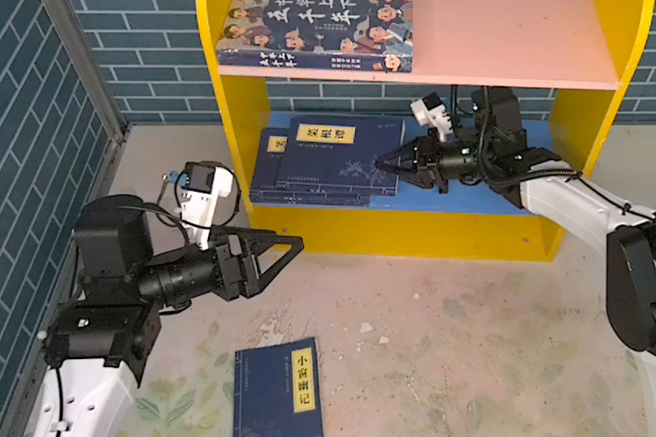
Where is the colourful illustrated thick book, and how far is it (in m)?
(293, 20), 0.759 m
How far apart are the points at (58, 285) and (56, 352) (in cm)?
62.8
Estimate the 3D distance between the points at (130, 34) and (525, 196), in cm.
80.1
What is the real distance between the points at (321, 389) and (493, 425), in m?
0.254
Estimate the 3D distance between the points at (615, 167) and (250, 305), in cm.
74.8
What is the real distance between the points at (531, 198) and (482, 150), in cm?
10.4
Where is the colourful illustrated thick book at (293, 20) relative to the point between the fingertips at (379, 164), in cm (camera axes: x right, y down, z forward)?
-10.9, -17.8, -16.6
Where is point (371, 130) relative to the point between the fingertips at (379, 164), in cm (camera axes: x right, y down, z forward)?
-1.2, -5.5, 2.5
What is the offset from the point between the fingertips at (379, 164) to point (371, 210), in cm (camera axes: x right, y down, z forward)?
-1.3, 7.2, 0.8
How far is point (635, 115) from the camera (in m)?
1.282
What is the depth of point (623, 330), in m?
0.617
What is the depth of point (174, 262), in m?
0.625
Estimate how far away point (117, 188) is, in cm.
115.8
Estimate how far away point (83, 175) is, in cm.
116.9
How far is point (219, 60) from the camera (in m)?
0.729
